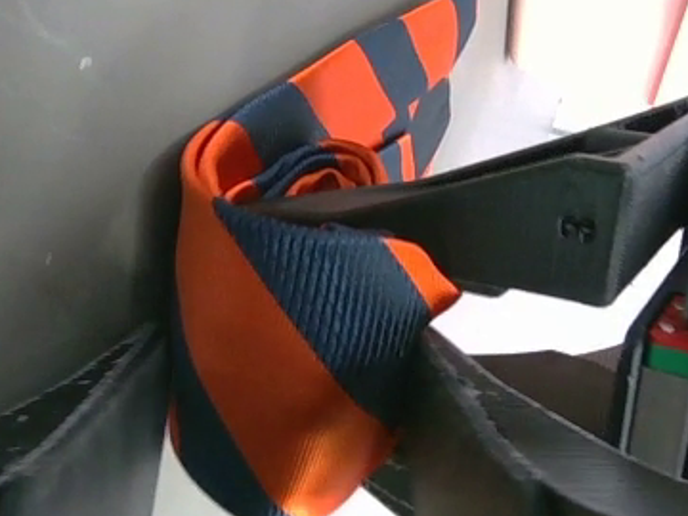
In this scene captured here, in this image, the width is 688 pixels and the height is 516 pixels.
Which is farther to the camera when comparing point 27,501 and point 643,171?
point 643,171

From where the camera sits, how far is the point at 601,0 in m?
0.365

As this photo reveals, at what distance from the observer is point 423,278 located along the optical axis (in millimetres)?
127

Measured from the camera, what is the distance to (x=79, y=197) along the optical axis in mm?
115

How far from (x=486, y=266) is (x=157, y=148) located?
61 millimetres

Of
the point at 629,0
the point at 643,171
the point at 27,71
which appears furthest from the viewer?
the point at 629,0

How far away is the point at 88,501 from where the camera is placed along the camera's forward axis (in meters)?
0.081

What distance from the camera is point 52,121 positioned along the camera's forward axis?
0.104 m

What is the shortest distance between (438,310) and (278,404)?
32 mm

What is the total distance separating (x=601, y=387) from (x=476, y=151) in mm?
279

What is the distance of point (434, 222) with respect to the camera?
127 millimetres

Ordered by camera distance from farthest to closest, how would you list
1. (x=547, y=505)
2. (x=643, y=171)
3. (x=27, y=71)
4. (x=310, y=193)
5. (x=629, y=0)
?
(x=629, y=0)
(x=310, y=193)
(x=643, y=171)
(x=27, y=71)
(x=547, y=505)

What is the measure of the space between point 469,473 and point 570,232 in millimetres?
50

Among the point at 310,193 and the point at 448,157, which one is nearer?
the point at 310,193

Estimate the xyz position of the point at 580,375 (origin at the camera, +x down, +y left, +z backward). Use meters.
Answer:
(0.026, -0.052, -0.172)

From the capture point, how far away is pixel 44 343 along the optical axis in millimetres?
118

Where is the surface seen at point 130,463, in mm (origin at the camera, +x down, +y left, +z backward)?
(28, 30, -103)

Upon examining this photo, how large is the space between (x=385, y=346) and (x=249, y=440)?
28 millimetres

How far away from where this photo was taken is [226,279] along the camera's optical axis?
122mm

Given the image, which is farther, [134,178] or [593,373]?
[593,373]

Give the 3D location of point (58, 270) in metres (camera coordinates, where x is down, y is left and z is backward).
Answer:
(0.002, 0.045, -0.116)

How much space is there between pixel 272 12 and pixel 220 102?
25 millimetres

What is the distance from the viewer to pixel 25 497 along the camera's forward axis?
0.064 m
